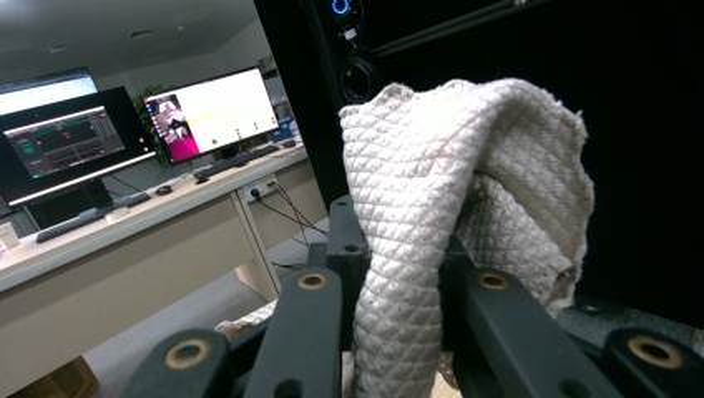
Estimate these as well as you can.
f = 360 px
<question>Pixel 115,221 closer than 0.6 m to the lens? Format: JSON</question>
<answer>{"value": false}</answer>
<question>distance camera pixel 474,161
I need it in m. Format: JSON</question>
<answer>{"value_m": 0.08}</answer>
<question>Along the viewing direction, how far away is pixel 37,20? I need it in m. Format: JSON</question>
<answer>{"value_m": 3.66}</answer>
